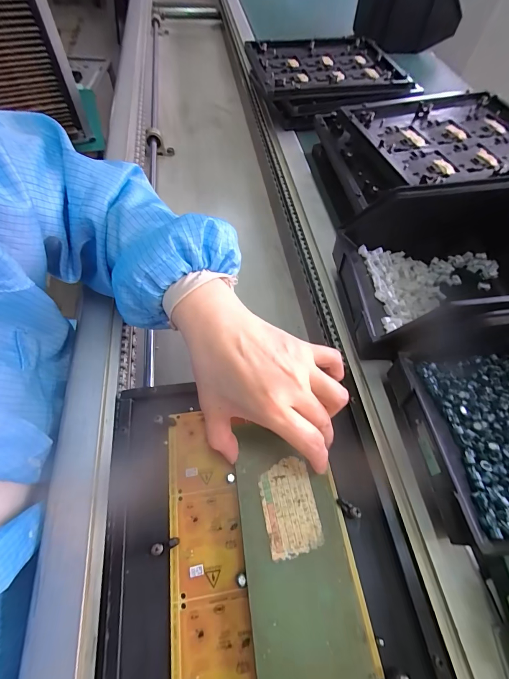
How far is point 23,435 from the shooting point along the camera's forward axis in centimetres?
22.8

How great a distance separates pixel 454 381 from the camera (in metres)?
0.278

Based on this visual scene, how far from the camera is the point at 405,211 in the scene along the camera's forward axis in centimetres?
33.4

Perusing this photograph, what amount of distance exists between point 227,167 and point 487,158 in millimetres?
522

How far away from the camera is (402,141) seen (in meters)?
0.437

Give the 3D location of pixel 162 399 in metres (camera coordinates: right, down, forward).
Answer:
(-0.090, 0.059, 0.301)

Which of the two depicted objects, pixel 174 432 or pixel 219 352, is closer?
pixel 219 352

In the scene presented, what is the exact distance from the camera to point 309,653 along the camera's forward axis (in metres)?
0.207

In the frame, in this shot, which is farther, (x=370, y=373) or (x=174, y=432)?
(x=370, y=373)

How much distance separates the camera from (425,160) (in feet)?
1.383

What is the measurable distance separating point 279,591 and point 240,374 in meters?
0.161

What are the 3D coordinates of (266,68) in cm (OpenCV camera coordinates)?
(2.3, -51.5, 58.5)

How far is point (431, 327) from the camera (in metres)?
0.261

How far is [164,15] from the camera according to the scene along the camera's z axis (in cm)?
102.0

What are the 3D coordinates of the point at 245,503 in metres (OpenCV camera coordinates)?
(-0.008, 0.133, 0.251)

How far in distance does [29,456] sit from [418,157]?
55.9 cm

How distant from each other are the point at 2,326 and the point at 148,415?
0.446ft

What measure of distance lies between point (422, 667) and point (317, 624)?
0.079 metres

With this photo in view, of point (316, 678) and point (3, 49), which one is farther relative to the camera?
point (3, 49)

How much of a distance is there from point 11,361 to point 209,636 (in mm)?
251

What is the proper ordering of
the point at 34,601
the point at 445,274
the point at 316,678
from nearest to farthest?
1. the point at 316,678
2. the point at 34,601
3. the point at 445,274

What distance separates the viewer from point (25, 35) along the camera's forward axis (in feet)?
1.966

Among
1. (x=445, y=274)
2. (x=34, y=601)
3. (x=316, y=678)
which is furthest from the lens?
(x=445, y=274)
